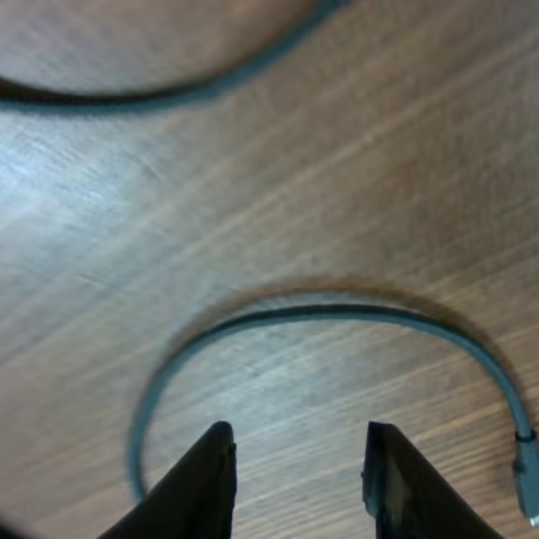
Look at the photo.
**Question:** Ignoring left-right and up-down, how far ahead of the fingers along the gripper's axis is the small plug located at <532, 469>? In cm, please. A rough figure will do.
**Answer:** 5 cm along the approach axis.

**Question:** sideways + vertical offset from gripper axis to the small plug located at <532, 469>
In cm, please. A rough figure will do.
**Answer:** Aligning the claw with the small plug located at <532, 469> in the tool frame takes 7 cm to the right and 6 cm down.

